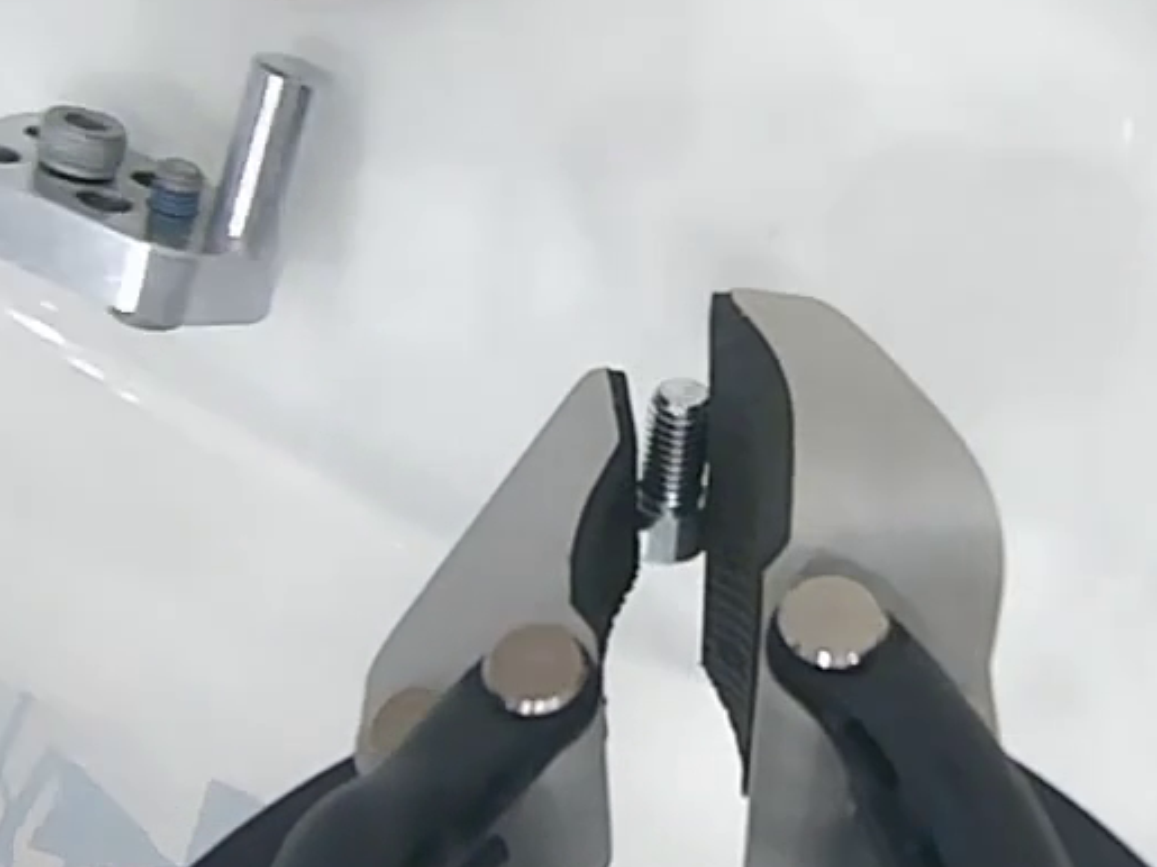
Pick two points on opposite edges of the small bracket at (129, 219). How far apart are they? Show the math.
True size ≈ 3.0 cm
Edges: (106, 114), (153, 329)
Size in pixels = sqrt((153 - 106)^2 + (329 - 114)^2) = 220 px
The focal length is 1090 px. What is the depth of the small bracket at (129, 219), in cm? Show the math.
Distance from the camera = focal length * true size / size in pixels = 1090 * 3.0 / 220 = 14.9 cm
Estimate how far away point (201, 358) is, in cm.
17.6
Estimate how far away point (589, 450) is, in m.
0.112
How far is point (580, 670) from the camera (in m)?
0.084
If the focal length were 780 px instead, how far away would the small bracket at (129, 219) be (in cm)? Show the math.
Distance from the camera = focal length * true size / size in pixels = 780 * 3.0 / 220 = 10.6 cm
